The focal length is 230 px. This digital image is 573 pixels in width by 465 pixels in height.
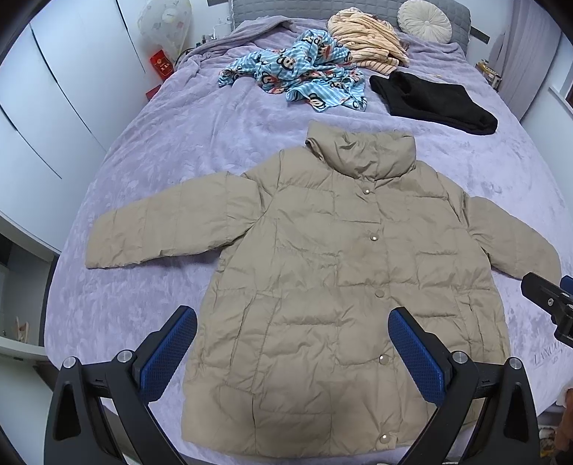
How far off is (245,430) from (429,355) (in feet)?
0.89

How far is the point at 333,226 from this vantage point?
1.246 feet

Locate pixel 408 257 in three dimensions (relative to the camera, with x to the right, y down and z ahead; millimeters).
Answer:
(203, 41, 341)

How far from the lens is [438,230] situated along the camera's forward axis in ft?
1.17

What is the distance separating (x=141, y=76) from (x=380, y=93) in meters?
1.91

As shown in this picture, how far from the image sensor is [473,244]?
0.33 metres

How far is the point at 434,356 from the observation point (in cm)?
6.2

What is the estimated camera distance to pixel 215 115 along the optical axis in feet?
1.84

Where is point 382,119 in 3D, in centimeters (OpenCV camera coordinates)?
(25.0, -30.1, 50.8)

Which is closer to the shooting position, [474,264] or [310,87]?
[474,264]

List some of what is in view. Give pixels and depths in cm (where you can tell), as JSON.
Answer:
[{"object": "beige quilted puffer jacket", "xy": [325, 270], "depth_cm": 34.0}, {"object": "purple bed", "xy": [170, 144], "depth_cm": 51.6}, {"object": "folded black garment", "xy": [433, 100], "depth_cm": 51.5}, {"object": "grey headboard", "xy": [288, 4]}, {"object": "peach striped garment", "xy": [367, 40]}, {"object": "round white cushion", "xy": [424, 20]}]

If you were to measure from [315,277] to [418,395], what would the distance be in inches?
9.46

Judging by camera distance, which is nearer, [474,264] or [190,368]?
[190,368]

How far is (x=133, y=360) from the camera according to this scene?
0.06 metres

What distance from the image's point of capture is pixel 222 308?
30.5 centimetres

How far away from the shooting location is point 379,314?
0.29 m

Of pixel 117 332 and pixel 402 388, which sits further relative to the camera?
pixel 117 332

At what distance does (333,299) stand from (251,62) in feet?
2.56
